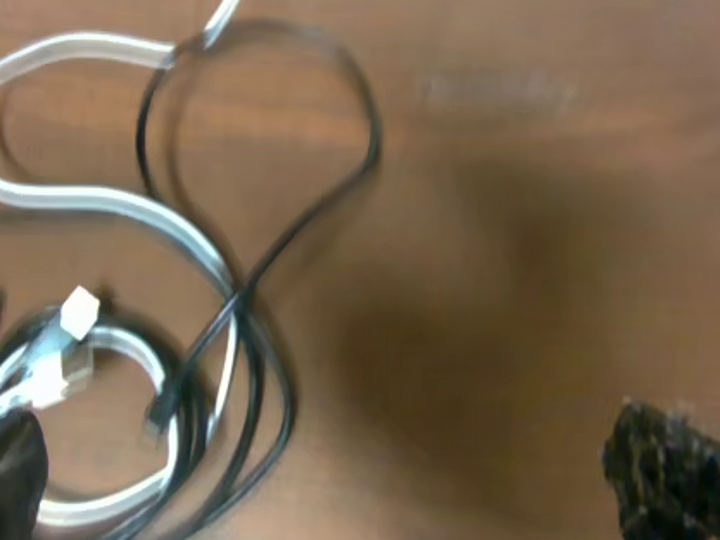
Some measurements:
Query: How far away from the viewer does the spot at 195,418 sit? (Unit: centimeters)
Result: 22.7 centimeters
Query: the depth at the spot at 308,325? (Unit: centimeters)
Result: 24.9 centimeters
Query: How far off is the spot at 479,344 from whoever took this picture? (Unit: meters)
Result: 0.251 meters
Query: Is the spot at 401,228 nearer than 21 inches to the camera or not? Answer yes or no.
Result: Yes
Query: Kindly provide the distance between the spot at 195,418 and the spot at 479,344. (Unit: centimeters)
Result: 12.5 centimeters
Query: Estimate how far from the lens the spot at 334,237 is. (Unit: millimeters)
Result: 266 millimeters
